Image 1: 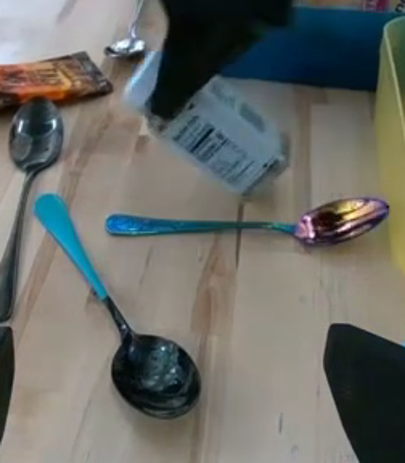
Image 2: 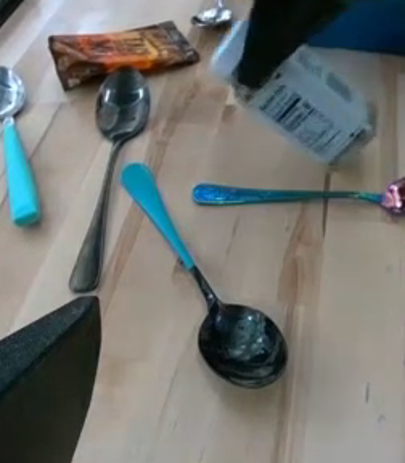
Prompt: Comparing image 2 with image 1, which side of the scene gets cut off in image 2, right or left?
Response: right

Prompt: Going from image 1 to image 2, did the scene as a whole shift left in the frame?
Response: no

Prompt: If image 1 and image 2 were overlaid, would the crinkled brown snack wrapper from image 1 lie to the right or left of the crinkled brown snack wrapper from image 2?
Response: left

